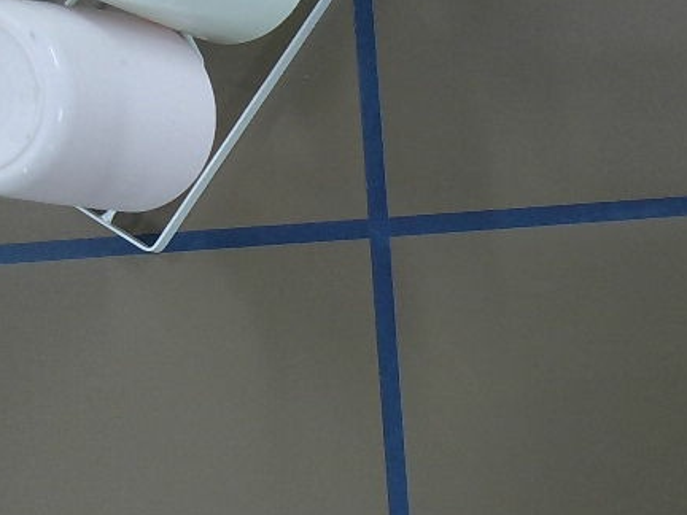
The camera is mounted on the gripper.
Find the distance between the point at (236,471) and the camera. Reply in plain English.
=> Looking through the camera, the point at (236,471) is about 36.9 cm away.
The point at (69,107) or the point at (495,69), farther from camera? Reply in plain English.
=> Between the point at (69,107) and the point at (495,69), the greater distance from the camera belongs to the point at (495,69).
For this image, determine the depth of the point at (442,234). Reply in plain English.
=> The point at (442,234) sits 37.1 cm from the camera.
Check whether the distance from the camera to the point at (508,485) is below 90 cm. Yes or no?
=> Yes.
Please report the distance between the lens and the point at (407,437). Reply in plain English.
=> The image puts the point at (407,437) at a depth of 36.7 cm.
